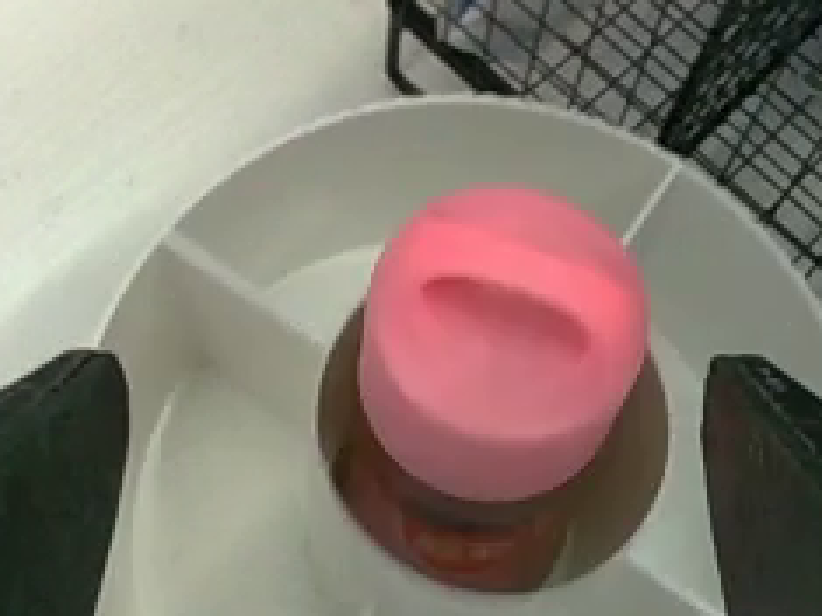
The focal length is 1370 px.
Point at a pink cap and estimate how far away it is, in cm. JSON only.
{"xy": [505, 316], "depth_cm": 19.1}
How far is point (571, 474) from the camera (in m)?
0.201
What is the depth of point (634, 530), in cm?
22.4
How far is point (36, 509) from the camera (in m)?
0.120
